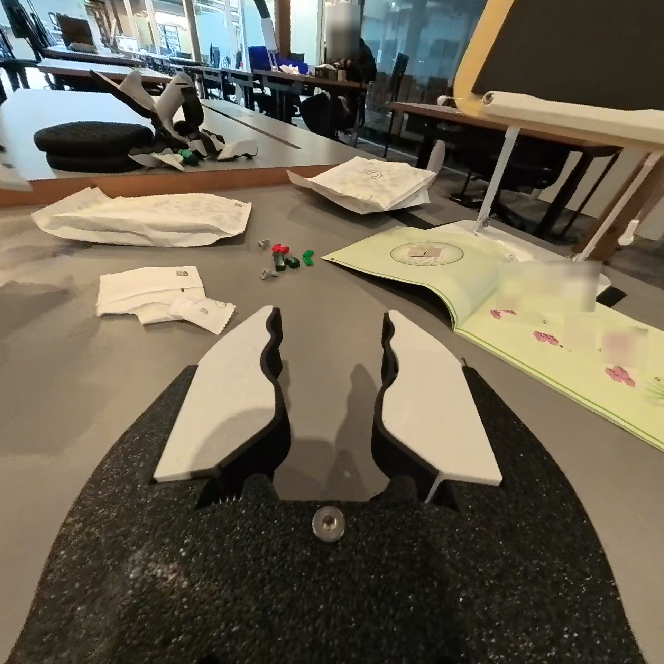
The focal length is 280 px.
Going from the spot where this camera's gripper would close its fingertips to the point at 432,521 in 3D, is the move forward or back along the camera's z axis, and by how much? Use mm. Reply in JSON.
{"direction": "back", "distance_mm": 94}

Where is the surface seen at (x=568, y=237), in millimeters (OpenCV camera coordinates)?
(1998, -800, 2355)

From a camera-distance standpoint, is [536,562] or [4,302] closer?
[536,562]

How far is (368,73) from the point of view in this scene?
9.707 ft

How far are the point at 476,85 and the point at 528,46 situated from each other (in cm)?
5.6

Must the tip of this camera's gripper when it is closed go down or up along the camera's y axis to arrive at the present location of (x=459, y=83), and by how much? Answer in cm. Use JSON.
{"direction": "up", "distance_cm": 31.5}

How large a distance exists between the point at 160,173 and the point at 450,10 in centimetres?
506.5

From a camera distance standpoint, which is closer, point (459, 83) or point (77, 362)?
point (77, 362)

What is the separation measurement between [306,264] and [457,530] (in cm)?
31.3

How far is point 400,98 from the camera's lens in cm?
435.9

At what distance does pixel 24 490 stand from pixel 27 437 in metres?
0.033

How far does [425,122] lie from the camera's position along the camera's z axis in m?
1.818

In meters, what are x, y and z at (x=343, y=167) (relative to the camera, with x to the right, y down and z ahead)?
(0.022, -0.320, 0.541)

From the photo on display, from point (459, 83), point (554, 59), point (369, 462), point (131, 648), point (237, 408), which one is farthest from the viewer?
point (459, 83)

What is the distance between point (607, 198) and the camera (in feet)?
8.793

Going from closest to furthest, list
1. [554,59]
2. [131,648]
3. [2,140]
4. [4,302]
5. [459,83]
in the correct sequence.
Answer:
[131,648], [4,302], [554,59], [459,83], [2,140]

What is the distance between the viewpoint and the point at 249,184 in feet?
1.713

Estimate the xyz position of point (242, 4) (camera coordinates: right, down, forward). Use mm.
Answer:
(-1579, -5765, 4901)

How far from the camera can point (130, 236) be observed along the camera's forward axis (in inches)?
12.70

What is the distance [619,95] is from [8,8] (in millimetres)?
4695

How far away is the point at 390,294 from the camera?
0.306 metres

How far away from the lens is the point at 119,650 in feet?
0.121

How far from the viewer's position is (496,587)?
4.3 centimetres

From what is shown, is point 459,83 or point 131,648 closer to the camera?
point 131,648

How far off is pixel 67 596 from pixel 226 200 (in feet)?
1.556

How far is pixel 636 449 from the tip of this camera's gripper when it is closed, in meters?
0.235

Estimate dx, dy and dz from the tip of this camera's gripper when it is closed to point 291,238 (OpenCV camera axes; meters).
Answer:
(-0.057, -0.120, 0.242)
